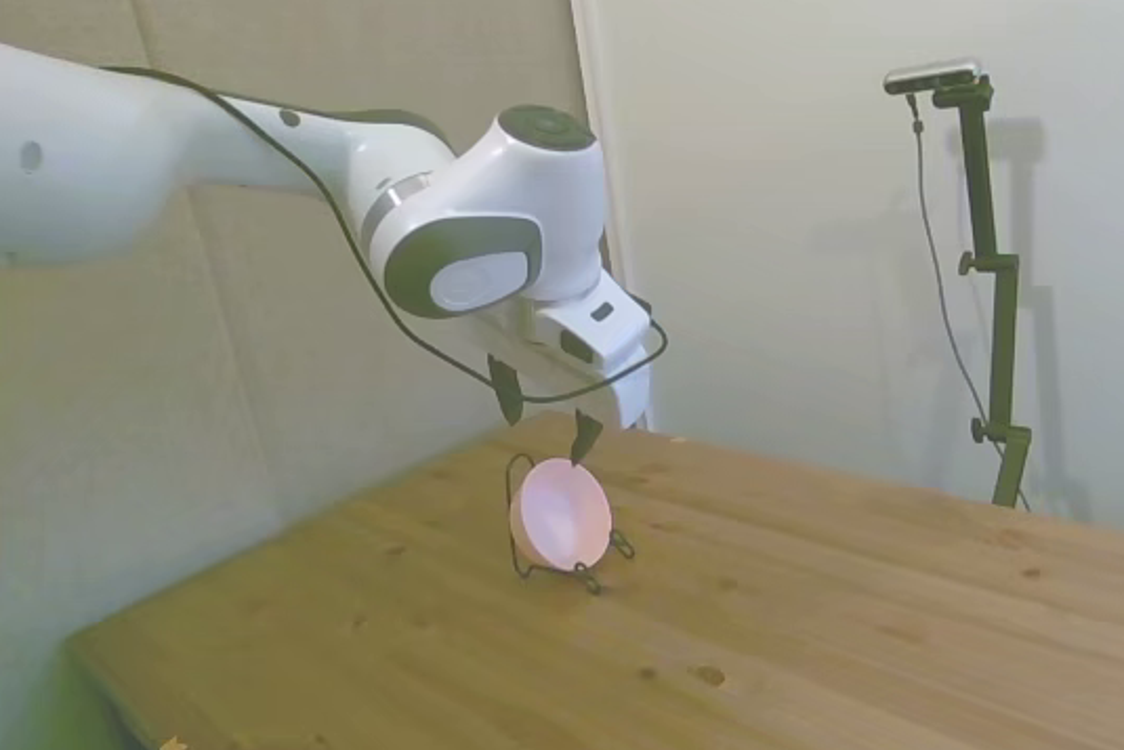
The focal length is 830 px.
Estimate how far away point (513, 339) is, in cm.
72.4
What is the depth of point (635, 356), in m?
0.68
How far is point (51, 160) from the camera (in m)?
0.39
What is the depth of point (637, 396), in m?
0.69
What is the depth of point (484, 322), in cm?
73.7
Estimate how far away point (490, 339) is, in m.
0.75
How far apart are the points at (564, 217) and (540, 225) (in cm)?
1.8
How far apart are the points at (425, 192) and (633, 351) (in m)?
0.21
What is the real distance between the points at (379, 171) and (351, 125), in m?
0.05
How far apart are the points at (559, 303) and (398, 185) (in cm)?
14.9
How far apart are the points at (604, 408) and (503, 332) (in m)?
0.12
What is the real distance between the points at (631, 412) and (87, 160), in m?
0.41
